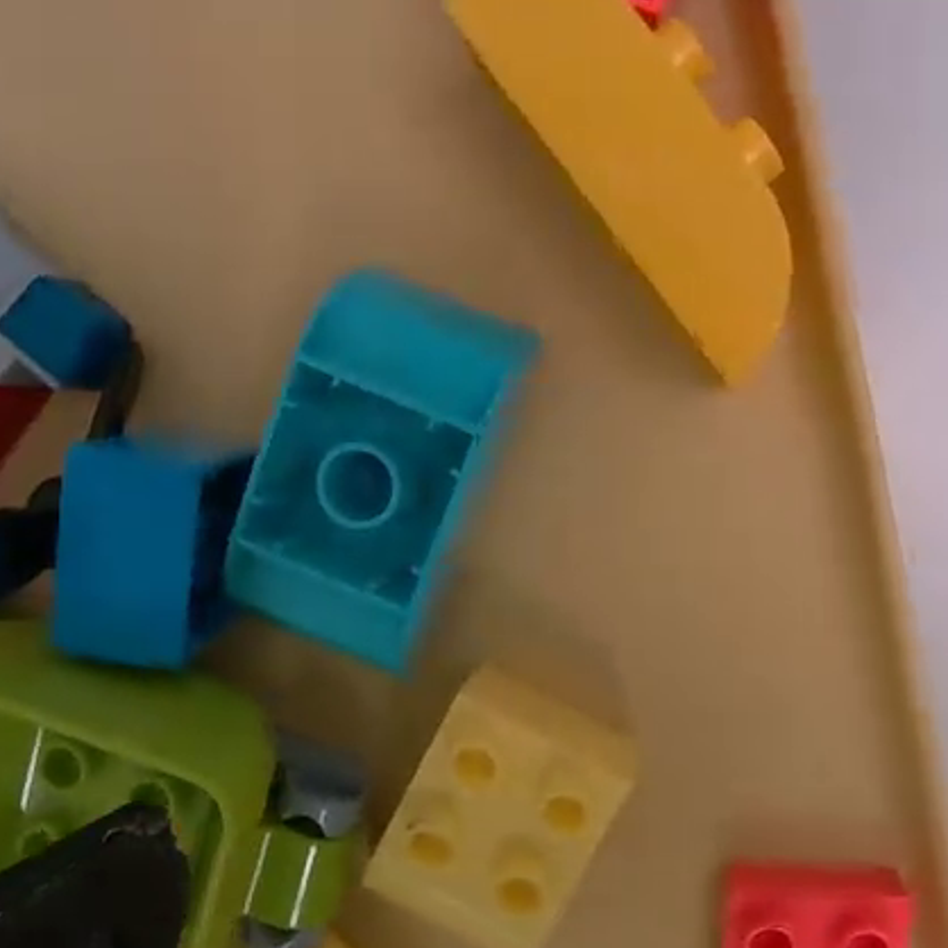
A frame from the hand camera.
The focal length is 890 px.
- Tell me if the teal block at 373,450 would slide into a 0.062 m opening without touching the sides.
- Yes
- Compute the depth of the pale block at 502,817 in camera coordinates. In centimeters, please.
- The depth is 14.5 cm.
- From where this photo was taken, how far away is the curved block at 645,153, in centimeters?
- Maybe 11.5 cm.
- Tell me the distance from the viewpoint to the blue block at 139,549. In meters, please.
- I'd say 0.130 m.
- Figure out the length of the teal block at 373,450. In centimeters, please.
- around 5.9 cm
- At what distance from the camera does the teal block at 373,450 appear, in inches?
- I'd say 5.3 in.
